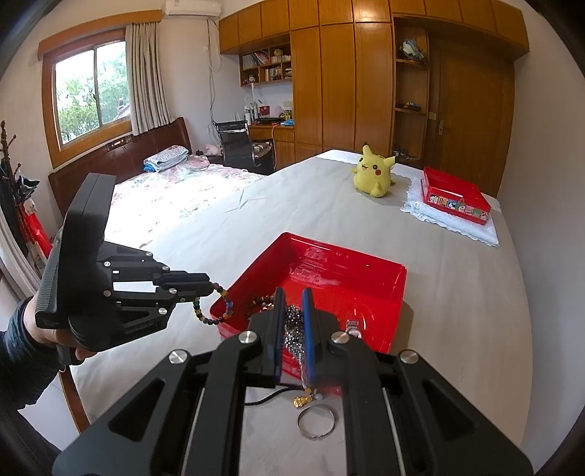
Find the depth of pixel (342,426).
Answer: Looks like 21.1 cm.
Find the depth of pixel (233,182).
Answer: Looks like 168.9 cm.
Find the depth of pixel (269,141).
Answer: Looks like 254.2 cm.
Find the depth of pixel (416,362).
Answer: Looks like 5.8 cm.
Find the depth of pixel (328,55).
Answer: Looks like 163.6 cm.
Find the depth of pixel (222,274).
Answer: Looks like 44.9 cm.
